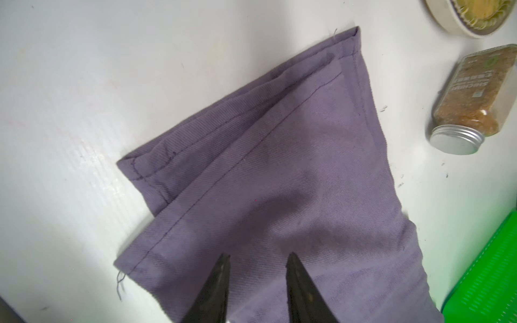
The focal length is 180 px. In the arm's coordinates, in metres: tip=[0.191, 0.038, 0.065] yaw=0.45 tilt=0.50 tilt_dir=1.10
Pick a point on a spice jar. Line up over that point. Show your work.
Spice jar: pixel (471, 112)
Spot straight below the gripper: (230, 215)
Error right in the picture ~ 0.262 m
Error up in the picture ~ 0.078 m
Picture right, in the arm's axes = (cos(yaw), sin(yaw)) = (cos(0.45), sin(0.45)) = (0.900, 0.435)
Picture up, in the arm's axes = (-sin(yaw), cos(yaw)) = (-0.435, 0.900)
Move = error right * picture right + error up * picture up = 0.262 * (0.900, 0.435) + 0.078 * (-0.435, 0.900) = (0.202, 0.184) m
Goal = tip + move = (0.191, 0.038) + (0.202, 0.184) = (0.393, 0.222) m
Distance to move = sqrt(0.202**2 + 0.184**2) = 0.273 m
Lined up before the move (within 0.02 m)? 0.273 >= 0.02, so no
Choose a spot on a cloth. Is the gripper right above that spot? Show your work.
Cloth: pixel (266, 179)
Spot straight below the gripper: (230, 215)
Error right in the picture ~ 0.031 m
Error up in the picture ~ 0.024 m
Picture right, in the arm's axes = (cos(yaw), sin(yaw)) = (cos(0.45), sin(0.45)) = (0.900, 0.435)
Picture up, in the arm's axes = (-sin(yaw), cos(yaw)) = (-0.435, 0.900)
Move = error right * picture right + error up * picture up = 0.031 * (0.900, 0.435) + 0.024 * (-0.435, 0.900) = (0.017, 0.035) m
Goal = tip + move = (0.191, 0.038) + (0.017, 0.035) = (0.208, 0.073) m
Distance to move = sqrt(0.017**2 + 0.035**2) = 0.039 m
Lined up (within 0.02 m)? 0.039 >= 0.02, so no
